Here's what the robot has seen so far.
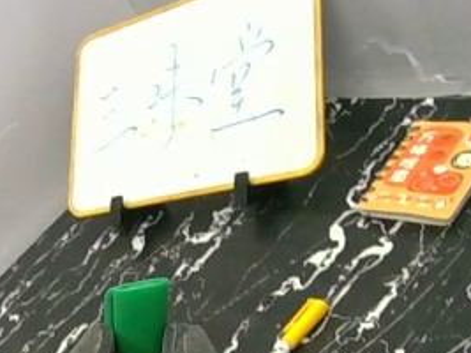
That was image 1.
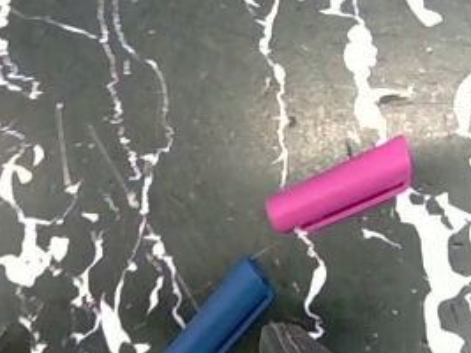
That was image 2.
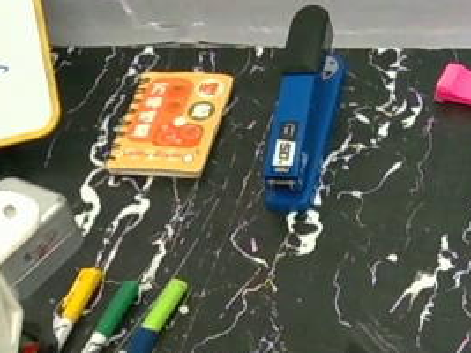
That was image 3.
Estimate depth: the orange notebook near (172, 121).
552 mm.
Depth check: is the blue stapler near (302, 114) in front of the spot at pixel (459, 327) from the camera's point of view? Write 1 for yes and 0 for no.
0
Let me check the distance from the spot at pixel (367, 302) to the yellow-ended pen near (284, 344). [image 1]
64 mm.
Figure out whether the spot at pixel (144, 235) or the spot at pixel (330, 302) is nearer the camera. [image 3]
The spot at pixel (330, 302).
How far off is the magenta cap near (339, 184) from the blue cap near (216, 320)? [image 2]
53 mm.
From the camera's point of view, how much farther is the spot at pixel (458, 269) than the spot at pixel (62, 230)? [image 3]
148 mm.
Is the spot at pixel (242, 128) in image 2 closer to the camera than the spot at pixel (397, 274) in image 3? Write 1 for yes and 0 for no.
1
